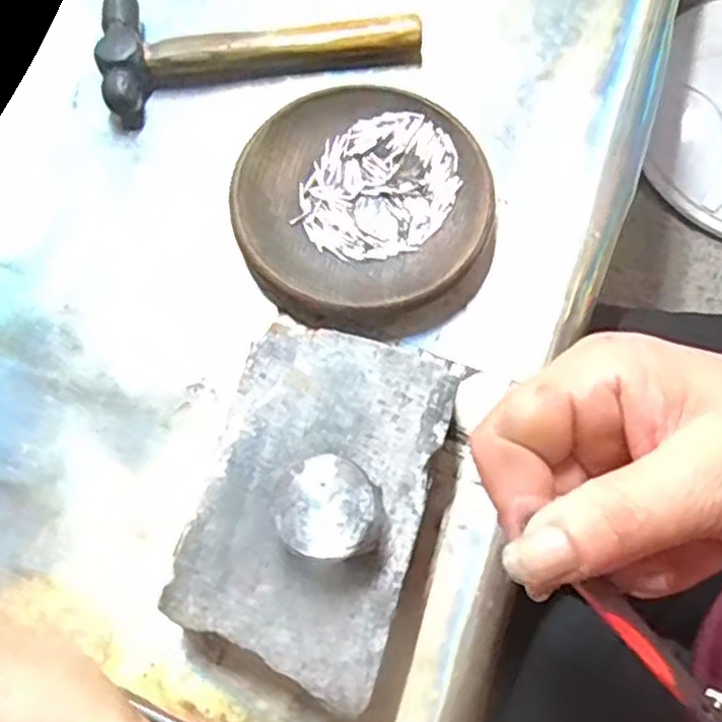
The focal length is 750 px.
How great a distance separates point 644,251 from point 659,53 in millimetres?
579

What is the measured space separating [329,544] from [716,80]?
3.004 ft

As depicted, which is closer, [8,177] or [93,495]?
[93,495]

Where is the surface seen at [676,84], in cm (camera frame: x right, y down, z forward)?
(39.1, -34.2, 92.2)

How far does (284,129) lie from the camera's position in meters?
0.347

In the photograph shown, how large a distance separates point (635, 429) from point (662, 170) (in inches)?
31.60

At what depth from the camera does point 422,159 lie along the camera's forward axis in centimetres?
34.5

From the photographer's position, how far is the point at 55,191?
0.355 metres

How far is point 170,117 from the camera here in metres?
0.367

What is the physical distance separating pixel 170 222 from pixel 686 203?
2.465 feet

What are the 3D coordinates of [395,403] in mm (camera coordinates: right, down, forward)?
(13, 16, 277)

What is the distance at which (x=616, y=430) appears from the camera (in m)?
0.207

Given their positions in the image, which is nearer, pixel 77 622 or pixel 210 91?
pixel 77 622

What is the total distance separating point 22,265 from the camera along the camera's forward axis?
342mm

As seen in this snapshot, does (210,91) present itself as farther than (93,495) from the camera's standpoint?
Yes

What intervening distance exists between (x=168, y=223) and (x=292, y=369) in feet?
0.371

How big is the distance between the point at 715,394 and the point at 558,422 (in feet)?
0.137

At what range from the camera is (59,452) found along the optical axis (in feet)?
1.030

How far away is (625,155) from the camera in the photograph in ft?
1.160

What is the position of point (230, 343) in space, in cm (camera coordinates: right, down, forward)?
(-5.7, -0.8, 32.6)

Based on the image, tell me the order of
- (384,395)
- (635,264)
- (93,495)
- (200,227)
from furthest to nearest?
(635,264), (200,227), (93,495), (384,395)

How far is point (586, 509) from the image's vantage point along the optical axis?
0.186 metres

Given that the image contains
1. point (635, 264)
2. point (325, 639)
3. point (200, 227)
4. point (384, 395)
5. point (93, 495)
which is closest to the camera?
point (325, 639)
